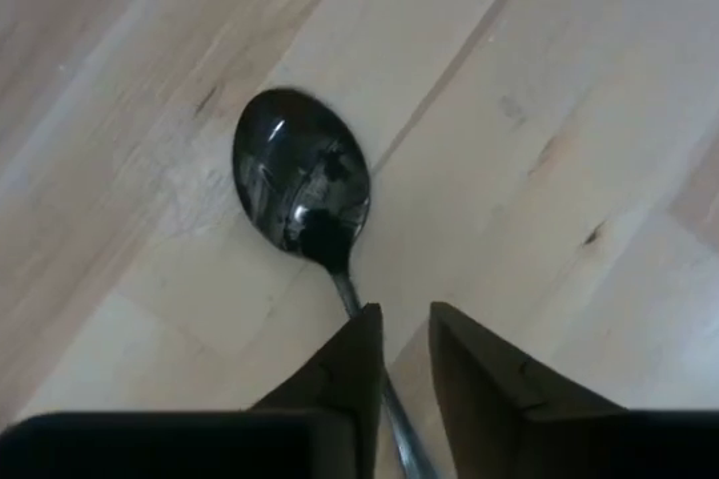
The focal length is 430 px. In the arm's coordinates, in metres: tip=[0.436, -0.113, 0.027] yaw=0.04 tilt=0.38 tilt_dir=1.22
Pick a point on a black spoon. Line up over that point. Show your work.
Black spoon: pixel (298, 164)
Going straight down, the gripper lands at: (387, 301)
Gap right in the picture ≈ -0.028 m
Gap up in the picture ≈ 0.043 m
Picture right, in the arm's axes = (cos(yaw), sin(yaw)) = (cos(0.04), sin(0.04)) = (0.999, 0.040)
Picture up, in the arm's axes = (-sin(yaw), cos(yaw)) = (-0.040, 0.999)
Move = gap right × picture right + gap up × picture up = -0.028 × (0.999, 0.040) + 0.043 × (-0.040, 0.999) = (-0.030, 0.042) m
New position = tip + move = (0.436, -0.113) + (-0.030, 0.042) = (0.406, -0.071) m
Length of the move = √((-0.030)² + 0.042²) = 0.052 m
Lined up already (within 0.02 m)? 0.052 ≥ 0.02, so no
